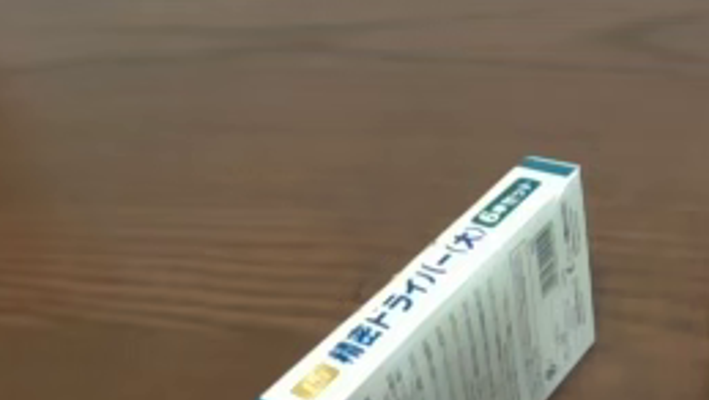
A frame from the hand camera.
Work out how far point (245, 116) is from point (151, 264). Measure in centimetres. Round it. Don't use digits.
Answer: twelve centimetres
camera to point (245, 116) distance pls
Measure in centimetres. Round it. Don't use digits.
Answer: fifty centimetres
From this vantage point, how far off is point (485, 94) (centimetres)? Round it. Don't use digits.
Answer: forty-eight centimetres
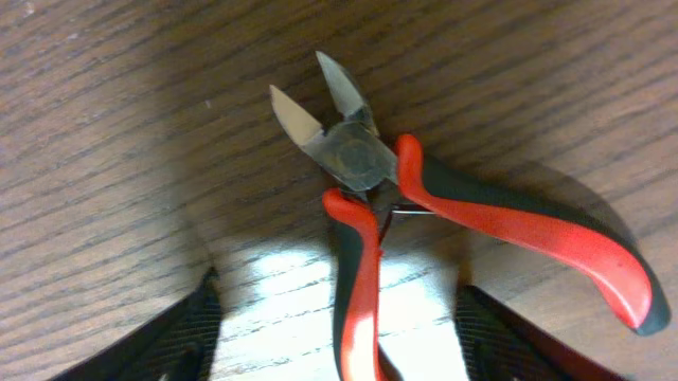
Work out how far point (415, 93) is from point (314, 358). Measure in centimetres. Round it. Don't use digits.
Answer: eight centimetres
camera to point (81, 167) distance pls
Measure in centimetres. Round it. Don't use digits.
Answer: eight centimetres
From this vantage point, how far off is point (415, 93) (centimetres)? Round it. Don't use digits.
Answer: eight centimetres
